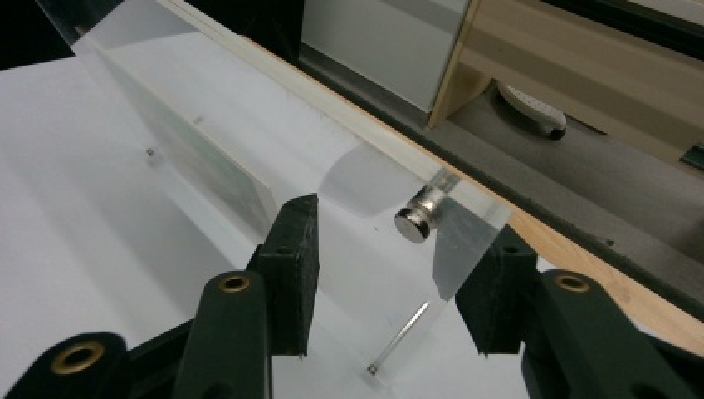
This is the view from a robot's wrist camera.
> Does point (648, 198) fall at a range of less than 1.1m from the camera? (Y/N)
N
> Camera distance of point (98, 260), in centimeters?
The depth is 29.5cm.
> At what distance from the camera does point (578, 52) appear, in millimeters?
Roughly 1120mm from the viewpoint.
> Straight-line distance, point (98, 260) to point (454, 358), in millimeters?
Approximately 299mm.
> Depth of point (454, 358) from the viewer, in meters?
About 0.284m from the camera.
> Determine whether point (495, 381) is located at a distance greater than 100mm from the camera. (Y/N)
Y
